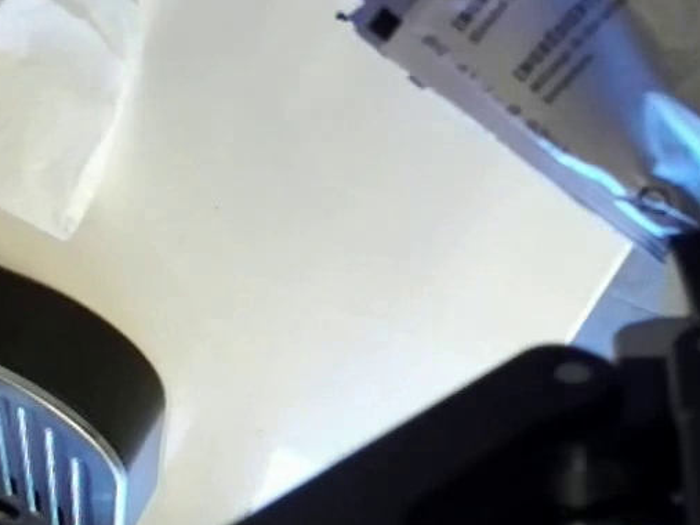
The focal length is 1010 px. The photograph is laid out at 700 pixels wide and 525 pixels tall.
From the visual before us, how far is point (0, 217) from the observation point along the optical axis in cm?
38.0

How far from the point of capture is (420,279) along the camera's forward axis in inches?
12.80

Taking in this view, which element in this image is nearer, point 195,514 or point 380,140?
point 380,140

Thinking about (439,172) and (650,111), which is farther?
(439,172)

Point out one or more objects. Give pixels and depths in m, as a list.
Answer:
- small grey sachet (659, 3): 0.136 m

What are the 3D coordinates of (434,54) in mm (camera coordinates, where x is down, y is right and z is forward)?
(-31, 13, 152)

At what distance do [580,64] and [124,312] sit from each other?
28.8 centimetres

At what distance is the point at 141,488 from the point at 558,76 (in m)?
0.363

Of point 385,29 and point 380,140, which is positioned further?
point 380,140

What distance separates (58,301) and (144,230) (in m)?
0.067

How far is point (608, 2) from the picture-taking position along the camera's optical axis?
138mm

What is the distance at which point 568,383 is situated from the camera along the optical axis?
11.6 cm

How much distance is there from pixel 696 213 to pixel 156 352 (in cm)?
29.7

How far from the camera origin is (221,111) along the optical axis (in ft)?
0.982

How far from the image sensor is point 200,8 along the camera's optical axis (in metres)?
0.272

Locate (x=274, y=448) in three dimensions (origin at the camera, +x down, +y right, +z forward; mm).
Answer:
(78, -30, 446)

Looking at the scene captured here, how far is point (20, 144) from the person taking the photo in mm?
331

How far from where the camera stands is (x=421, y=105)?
0.269 metres
